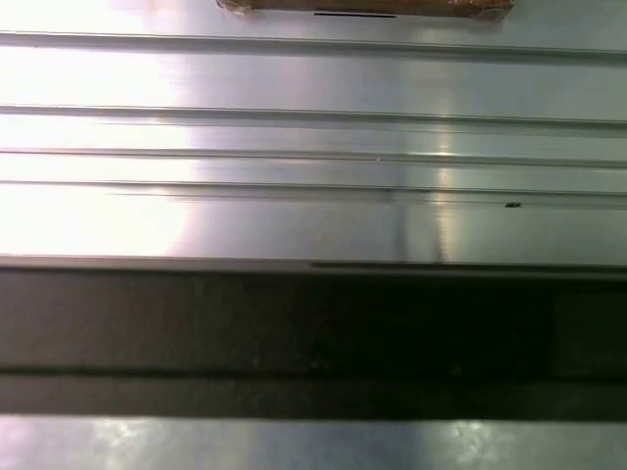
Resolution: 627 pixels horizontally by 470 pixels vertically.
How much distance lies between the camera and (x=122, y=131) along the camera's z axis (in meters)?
0.211

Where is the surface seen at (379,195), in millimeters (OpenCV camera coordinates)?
(38, -24, 218)

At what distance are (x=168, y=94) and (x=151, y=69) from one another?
1.7cm

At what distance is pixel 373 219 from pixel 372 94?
6.9cm

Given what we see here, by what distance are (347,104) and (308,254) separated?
0.279ft

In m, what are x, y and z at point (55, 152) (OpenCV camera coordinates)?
(-0.140, -0.048, 0.211)

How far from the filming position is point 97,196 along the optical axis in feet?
0.701

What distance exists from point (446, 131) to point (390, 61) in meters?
0.049

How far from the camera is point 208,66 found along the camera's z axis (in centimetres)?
20.9

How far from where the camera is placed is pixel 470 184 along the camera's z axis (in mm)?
218

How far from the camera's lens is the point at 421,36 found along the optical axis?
0.691ft

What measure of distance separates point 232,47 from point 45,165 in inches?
4.78

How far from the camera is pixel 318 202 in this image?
0.714ft

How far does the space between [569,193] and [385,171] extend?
0.107 meters

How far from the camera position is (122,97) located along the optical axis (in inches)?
8.21

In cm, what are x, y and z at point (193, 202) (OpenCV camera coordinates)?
(-6.5, -2.0, 21.6)

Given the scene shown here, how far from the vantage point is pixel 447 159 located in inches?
8.54

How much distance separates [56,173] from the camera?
212mm
